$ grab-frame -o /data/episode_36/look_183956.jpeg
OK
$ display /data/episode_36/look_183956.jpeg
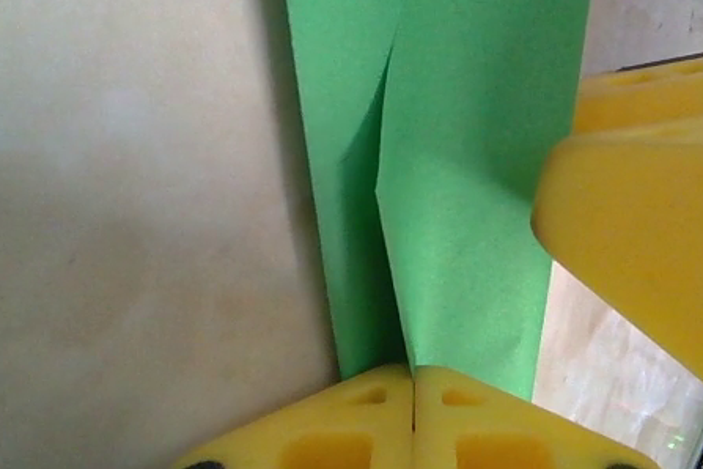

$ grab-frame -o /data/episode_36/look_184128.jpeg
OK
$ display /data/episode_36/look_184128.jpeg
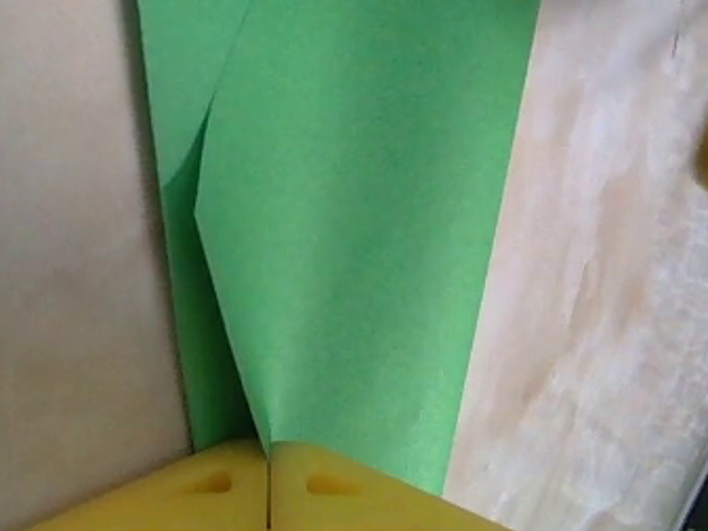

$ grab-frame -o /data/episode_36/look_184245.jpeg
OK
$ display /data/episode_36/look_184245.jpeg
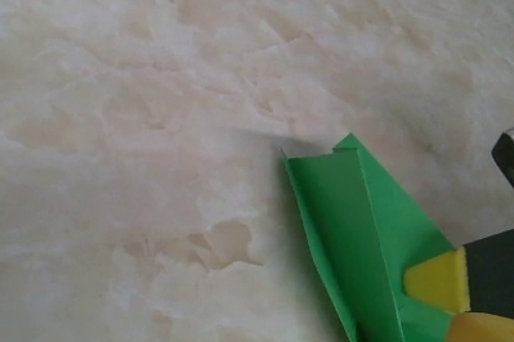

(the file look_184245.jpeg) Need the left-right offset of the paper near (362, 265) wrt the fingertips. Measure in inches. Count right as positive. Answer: 3.5
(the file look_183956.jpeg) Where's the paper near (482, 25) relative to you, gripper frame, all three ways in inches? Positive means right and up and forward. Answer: [0.4, 2.1, 0.6]
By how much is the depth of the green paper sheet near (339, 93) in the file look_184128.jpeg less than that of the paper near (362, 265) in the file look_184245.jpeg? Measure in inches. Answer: 6.7
